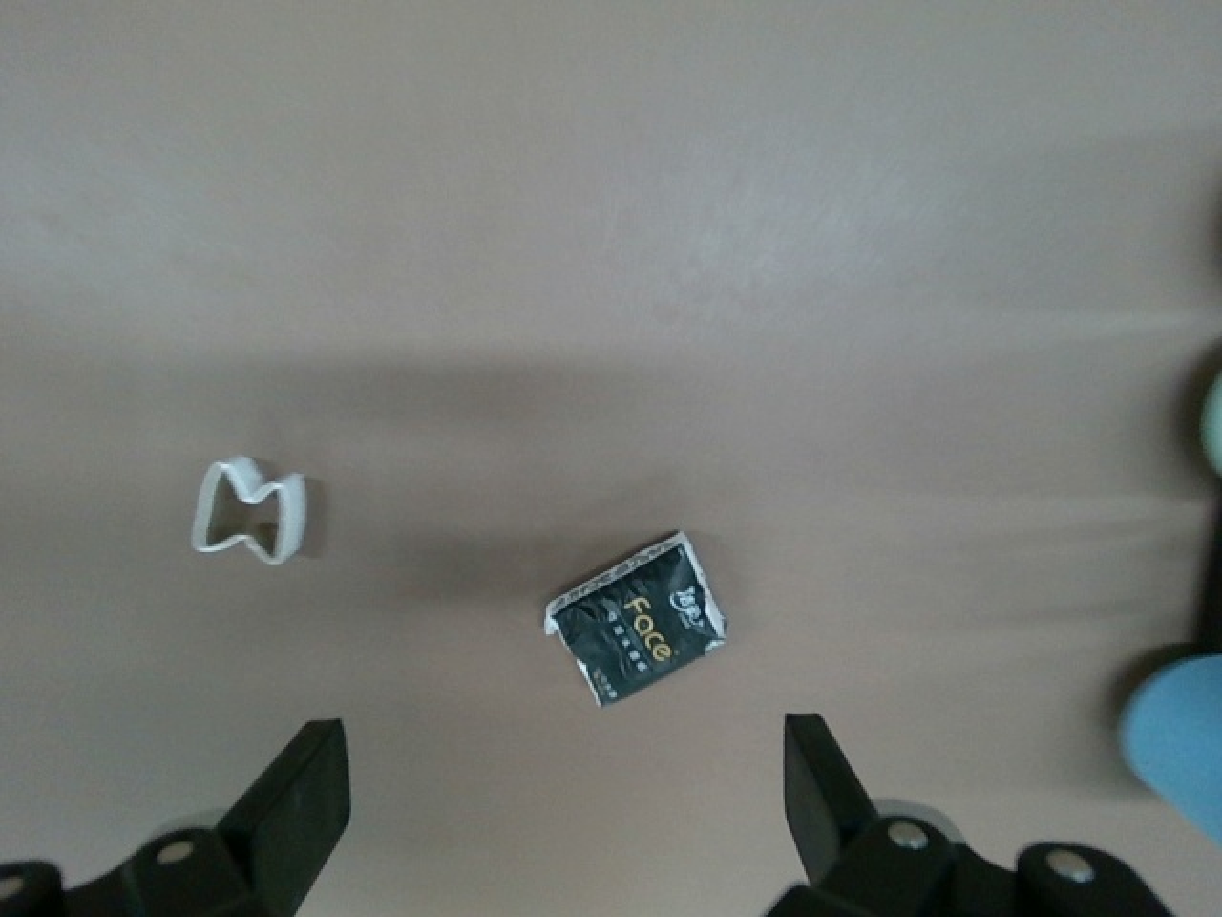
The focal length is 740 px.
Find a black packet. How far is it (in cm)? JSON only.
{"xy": [642, 619], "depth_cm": 34.2}
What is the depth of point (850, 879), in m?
0.094
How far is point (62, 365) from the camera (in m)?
0.339
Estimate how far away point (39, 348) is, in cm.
33.8
